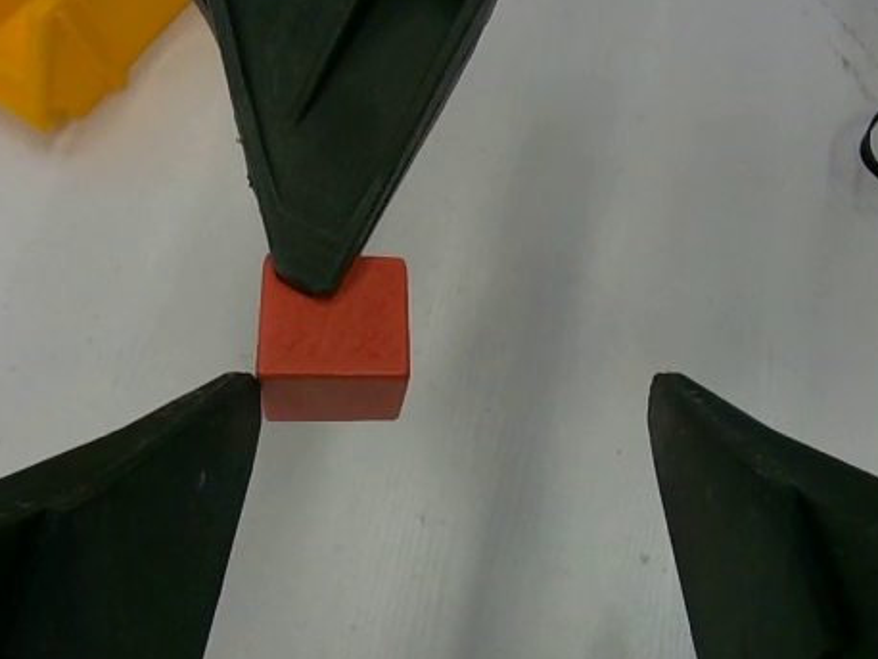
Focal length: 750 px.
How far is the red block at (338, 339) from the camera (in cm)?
14.8
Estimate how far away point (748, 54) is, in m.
0.457
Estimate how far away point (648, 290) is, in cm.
39.6
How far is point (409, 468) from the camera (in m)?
0.363
